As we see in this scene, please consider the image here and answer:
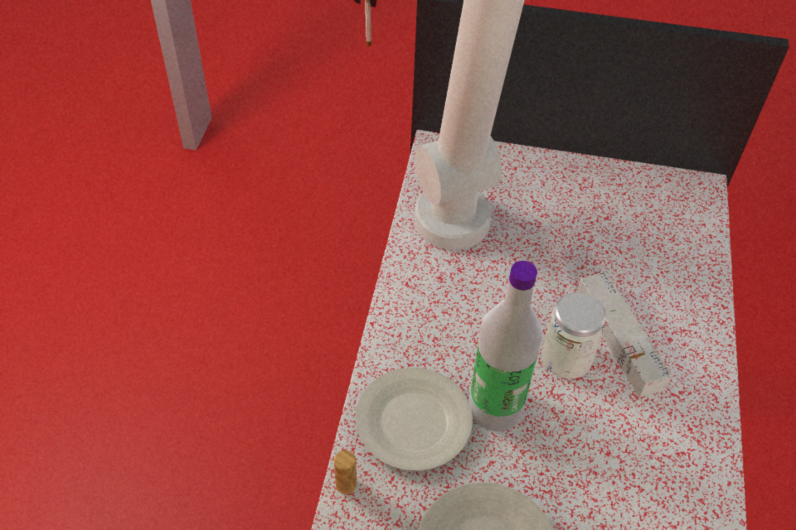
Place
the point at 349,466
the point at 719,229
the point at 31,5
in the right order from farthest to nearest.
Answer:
the point at 31,5 > the point at 719,229 > the point at 349,466

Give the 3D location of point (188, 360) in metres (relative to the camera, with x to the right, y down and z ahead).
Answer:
(-0.511, 0.234, 2.191)

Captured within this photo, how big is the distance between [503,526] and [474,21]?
62.7 cm

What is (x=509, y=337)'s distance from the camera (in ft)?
3.502

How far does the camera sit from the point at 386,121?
2.757 metres

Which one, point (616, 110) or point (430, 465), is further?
point (616, 110)

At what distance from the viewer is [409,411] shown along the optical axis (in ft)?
4.046

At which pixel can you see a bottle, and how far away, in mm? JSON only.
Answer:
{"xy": [507, 354], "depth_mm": 1078}

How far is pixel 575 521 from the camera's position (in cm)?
114.3

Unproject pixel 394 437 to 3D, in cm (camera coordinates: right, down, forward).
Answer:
(-0.5, 23.2, 120.8)

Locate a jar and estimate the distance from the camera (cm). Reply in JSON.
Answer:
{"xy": [573, 334], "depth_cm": 119.6}

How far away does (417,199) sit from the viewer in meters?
1.449

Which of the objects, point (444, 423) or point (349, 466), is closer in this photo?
point (349, 466)

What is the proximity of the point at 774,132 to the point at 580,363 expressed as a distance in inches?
72.89

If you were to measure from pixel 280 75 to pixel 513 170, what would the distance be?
5.003 ft

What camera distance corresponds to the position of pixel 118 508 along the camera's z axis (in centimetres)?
194.7

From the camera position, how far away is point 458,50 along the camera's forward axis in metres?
1.145

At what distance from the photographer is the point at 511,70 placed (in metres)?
1.464

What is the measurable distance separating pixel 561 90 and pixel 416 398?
1.898ft
